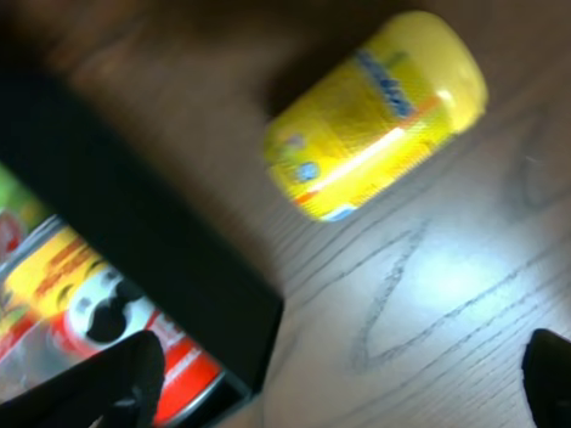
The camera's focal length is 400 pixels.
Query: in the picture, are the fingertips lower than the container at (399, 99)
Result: yes
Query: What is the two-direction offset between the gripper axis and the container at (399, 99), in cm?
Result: 2.4 cm right, then 4.9 cm up
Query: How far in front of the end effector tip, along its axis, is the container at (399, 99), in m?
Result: 0.089 m
